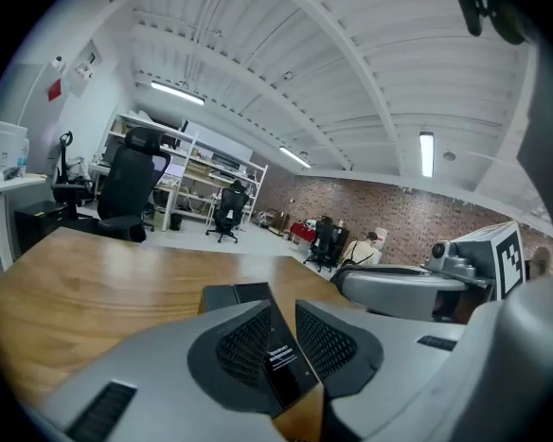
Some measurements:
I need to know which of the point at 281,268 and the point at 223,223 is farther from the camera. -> the point at 223,223
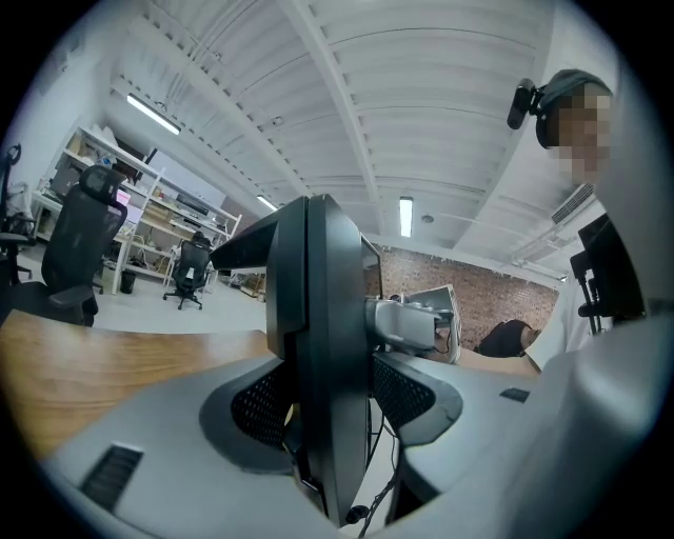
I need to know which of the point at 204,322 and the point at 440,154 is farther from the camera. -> the point at 204,322
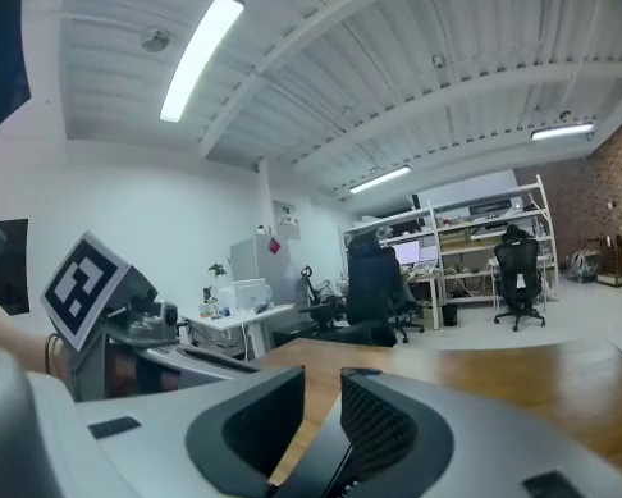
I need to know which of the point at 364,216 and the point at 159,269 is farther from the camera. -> the point at 364,216
